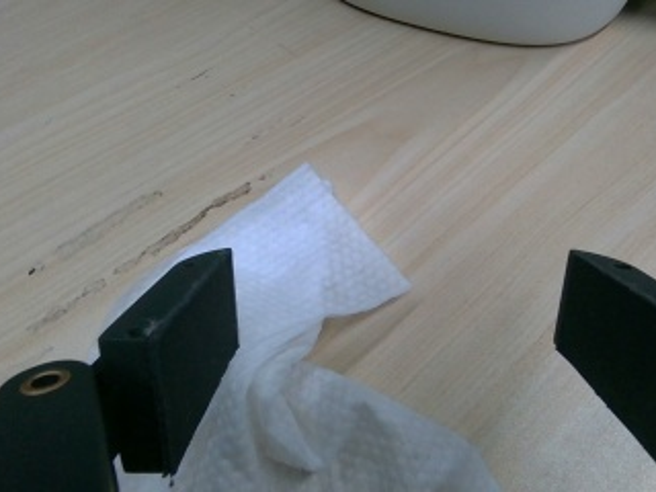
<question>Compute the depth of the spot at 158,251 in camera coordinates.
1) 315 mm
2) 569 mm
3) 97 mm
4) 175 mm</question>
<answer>4) 175 mm</answer>
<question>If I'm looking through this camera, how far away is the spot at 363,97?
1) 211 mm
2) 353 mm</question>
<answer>1) 211 mm</answer>
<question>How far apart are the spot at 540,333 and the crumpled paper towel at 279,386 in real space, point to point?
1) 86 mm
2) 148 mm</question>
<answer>1) 86 mm</answer>
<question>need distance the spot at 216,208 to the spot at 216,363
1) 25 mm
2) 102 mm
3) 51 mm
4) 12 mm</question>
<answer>2) 102 mm</answer>
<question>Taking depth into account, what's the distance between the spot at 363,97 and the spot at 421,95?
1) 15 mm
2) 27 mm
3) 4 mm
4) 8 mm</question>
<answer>2) 27 mm</answer>
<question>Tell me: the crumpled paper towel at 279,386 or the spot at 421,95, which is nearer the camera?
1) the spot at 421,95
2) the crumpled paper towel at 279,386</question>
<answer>2) the crumpled paper towel at 279,386</answer>
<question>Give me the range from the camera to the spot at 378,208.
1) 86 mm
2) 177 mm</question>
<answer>2) 177 mm</answer>
